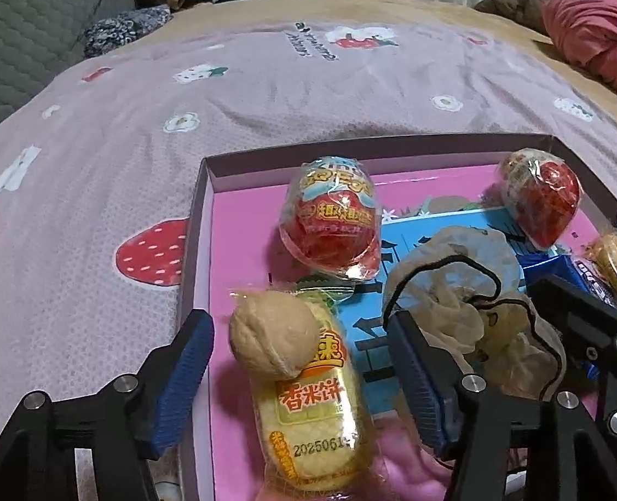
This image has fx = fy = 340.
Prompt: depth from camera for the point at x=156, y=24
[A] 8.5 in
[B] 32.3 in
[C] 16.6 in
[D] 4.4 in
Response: B

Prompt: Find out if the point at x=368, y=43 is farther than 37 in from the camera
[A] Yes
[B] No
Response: B

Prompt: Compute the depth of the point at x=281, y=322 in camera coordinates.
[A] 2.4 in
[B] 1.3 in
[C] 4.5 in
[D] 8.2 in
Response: C

